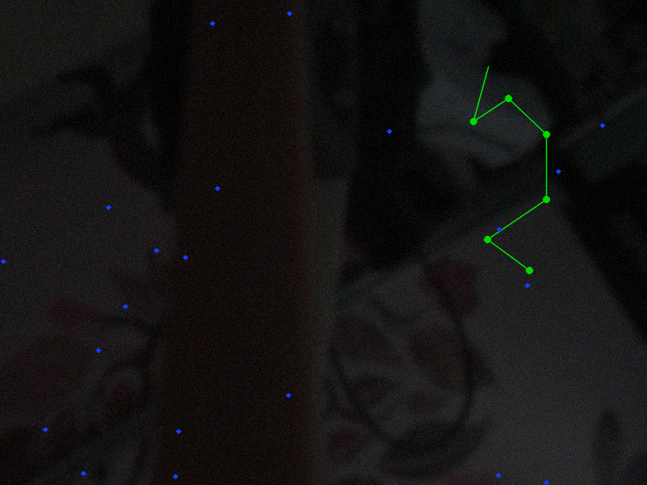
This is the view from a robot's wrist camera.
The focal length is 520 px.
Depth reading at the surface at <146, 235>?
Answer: 70.2 cm.
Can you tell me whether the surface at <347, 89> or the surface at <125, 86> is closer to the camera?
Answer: The surface at <347, 89>.
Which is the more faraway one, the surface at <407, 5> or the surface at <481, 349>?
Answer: The surface at <481, 349>.
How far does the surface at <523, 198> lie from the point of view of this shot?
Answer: 75.1 cm.
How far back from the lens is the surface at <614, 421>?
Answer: 73.4 cm.
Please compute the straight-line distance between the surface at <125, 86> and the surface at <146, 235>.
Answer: 21.7 cm.
